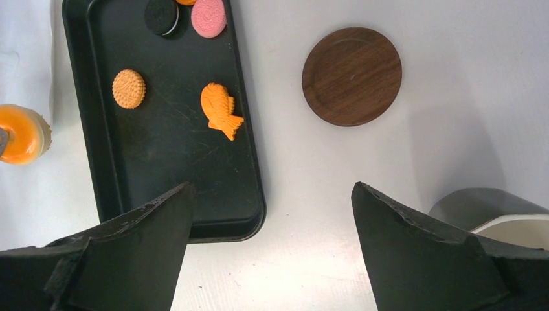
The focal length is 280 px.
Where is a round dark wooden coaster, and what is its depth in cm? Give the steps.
Location: (351, 79)
Opposite edges: (302, 76), (401, 76)
Size in pixels = 401 - 302 = 99 px
Real size: about 8.8 cm
Distance from the camera = focal length * real size / size in pixels = 280 * 8.8 / 99 = 24.9 cm
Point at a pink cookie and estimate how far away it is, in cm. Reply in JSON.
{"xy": [208, 17], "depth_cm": 29.7}
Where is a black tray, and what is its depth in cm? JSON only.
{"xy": [155, 148], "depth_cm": 34.9}
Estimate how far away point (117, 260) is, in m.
0.07
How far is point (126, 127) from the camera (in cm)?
36.3
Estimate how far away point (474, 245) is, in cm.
6.7
